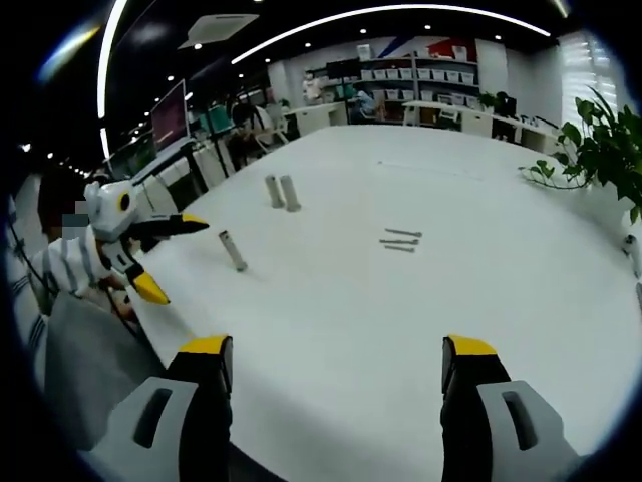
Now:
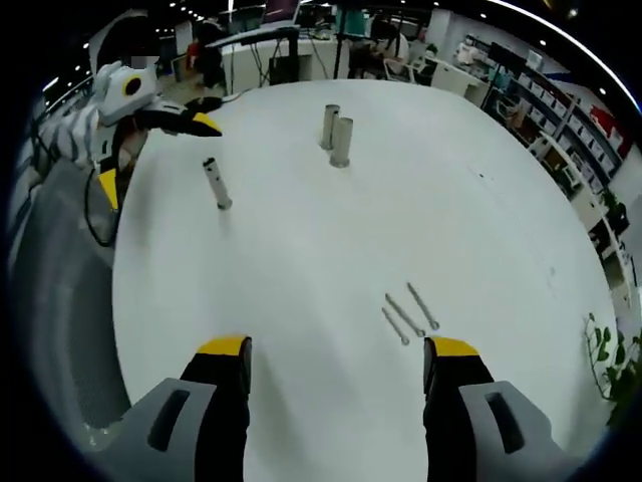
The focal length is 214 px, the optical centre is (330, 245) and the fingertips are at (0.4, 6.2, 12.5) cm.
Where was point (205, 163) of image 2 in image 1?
[222, 233]
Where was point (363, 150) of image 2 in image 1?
[306, 193]
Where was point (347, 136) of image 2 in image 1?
[291, 187]
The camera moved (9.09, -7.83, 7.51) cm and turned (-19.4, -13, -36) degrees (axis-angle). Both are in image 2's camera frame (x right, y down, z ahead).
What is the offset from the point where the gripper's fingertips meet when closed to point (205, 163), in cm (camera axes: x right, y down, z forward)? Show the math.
Same point in image 1: (222, 233)
Lens distortion: too large to triangulate
Depth by eye ≈ 16.2 cm
Right of the camera ≈ -11.6 cm
Down from the camera ≈ -7.7 cm
Offset = (right, down, depth) − fingertips = (-11.6, -7.7, 16.2) − (0.4, 6.2, 12.5) = (-12.0, -13.9, 3.7) cm
If I closed now, would that point be between the fingertips? no
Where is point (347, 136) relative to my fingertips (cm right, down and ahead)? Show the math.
Same point in image 1: (291, 187)
Lens distortion: small
Corrected for the turn = (291, 187) rotated by (19.4, 13, 36) degrees = (409, 103)
Parallax in x = 409 − 347 = 62 px
Pixels from centre = 409 − 330 = 79 px
Depth = (focal length × move right − pixels from centre × move ahead) / parallax = (214 × 9.09 − 79 × 7.51) / 62 = (1945.26 − 593.29) / 62 = 1351.97 / 62 = 21.8 cm
Right of the camera ≈ 1.9 cm
Down from the camera ≈ -12.3 cm
Offset = (right, down, depth) − fingertips = (1.9, -12.3, 21.8) − (0.4, 6.2, 12.5) = (1.5, -18.5, 9.3) cm
If I closed now, would that point be between the fingertips? no
